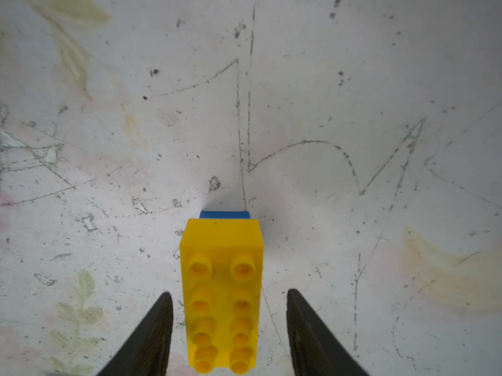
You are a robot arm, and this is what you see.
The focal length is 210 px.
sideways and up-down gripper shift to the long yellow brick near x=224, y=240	Left 2 mm / up 33 mm.
